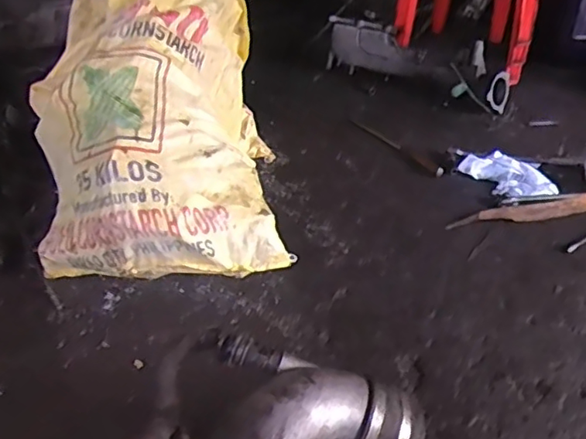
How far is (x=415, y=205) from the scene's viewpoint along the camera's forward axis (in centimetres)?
136.4

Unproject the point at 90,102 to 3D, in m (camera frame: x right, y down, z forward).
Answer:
(-0.390, -0.226, 1.136)

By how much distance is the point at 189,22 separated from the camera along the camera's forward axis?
1307 millimetres

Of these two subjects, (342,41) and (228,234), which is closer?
(228,234)

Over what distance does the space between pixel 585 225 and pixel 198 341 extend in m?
0.940

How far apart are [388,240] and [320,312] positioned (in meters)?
0.266

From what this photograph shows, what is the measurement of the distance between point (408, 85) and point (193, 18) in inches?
31.58

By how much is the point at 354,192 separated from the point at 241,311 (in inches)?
18.97

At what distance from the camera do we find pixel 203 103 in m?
1.227

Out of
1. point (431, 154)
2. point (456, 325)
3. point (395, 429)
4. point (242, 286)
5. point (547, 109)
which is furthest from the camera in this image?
point (547, 109)

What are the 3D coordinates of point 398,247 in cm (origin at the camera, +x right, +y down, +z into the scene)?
(22.4, 6.0, 123.3)

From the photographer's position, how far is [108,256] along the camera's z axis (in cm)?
110.6

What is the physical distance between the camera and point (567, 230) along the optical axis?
4.192 ft

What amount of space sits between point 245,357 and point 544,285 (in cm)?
66.9

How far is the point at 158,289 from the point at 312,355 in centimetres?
35.5

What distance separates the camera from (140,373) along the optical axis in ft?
3.336

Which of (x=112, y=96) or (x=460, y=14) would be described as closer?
(x=112, y=96)

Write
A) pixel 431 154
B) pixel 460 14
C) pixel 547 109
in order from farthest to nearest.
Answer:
pixel 460 14
pixel 547 109
pixel 431 154

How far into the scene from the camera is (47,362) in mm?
1040

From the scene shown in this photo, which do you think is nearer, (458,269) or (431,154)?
(458,269)

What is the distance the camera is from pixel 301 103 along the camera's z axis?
1.888 m

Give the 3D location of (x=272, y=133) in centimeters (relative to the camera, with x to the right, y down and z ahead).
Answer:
(-6.1, -25.3, 171.8)

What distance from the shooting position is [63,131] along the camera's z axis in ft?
3.857
